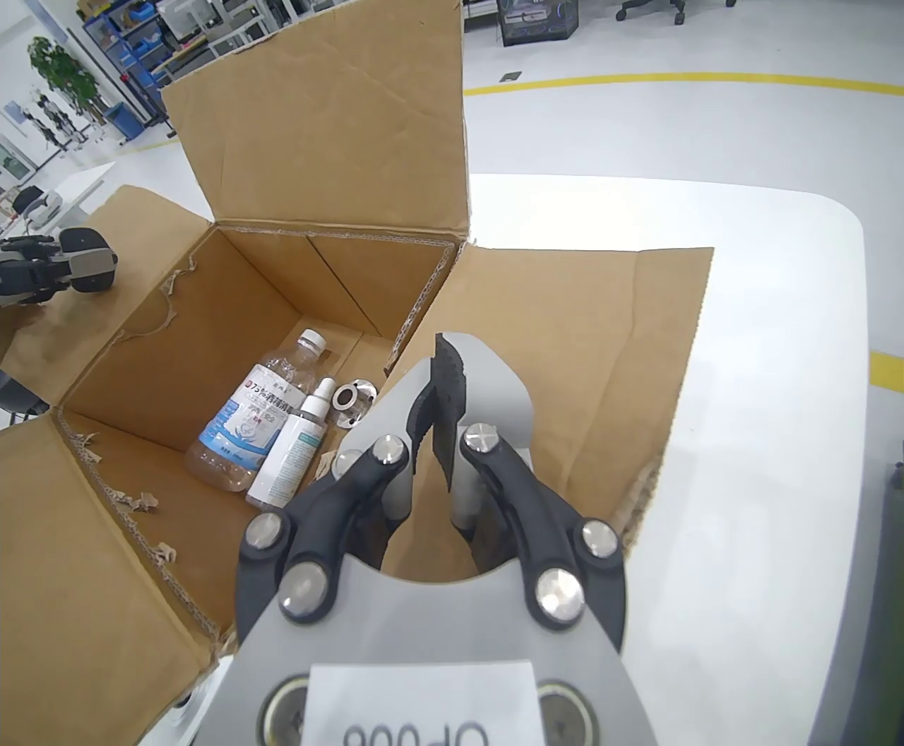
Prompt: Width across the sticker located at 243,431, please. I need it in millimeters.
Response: about 58 millimeters

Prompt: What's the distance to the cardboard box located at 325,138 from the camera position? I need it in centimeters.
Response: about 21.4 centimeters

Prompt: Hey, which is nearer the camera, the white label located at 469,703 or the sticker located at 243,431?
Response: the white label

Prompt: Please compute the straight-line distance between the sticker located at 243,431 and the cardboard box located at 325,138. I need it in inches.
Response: about 10.2 inches

